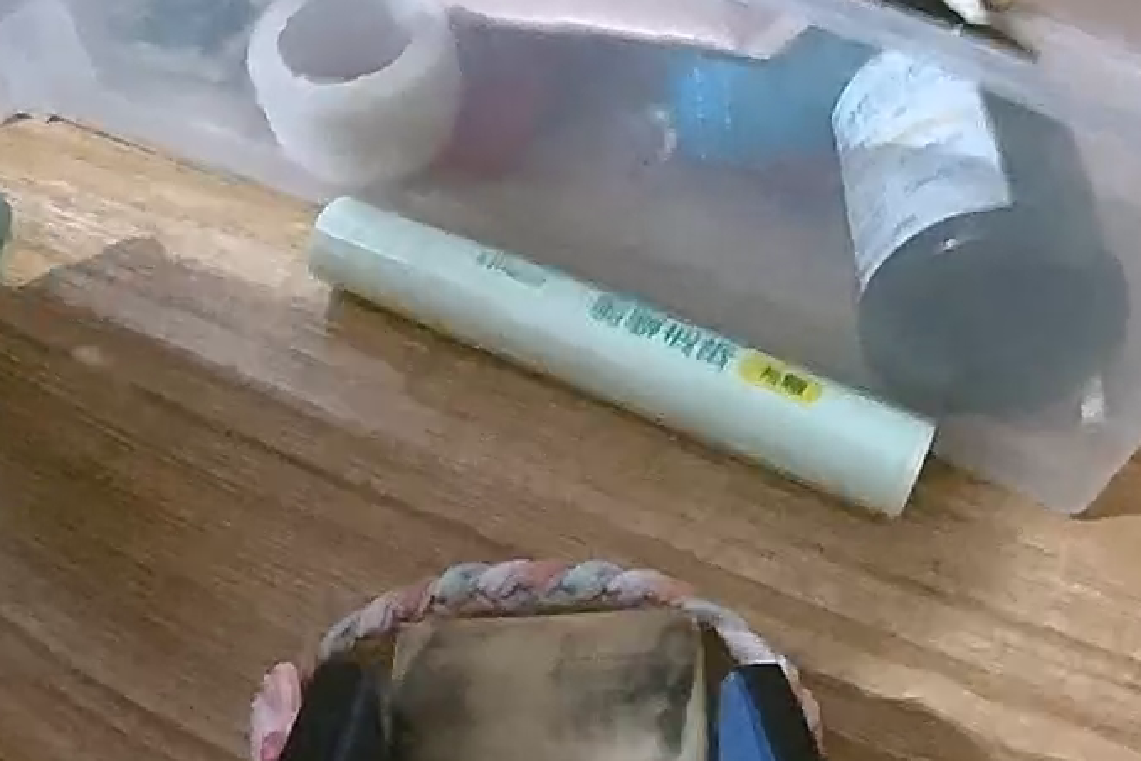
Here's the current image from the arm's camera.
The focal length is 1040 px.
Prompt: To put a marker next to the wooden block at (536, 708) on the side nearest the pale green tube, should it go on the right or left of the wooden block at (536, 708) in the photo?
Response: Right

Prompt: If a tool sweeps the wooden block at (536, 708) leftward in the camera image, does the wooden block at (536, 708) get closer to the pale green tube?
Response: No

